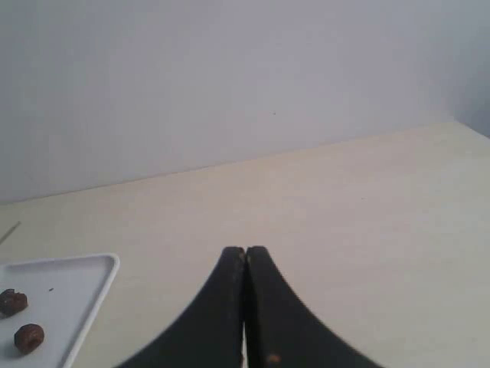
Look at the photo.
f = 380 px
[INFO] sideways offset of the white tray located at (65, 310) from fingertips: left 0.20 metres
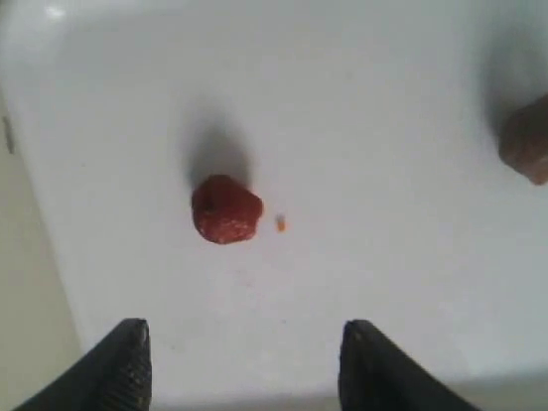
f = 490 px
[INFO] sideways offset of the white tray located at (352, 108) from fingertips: right 0.04 metres
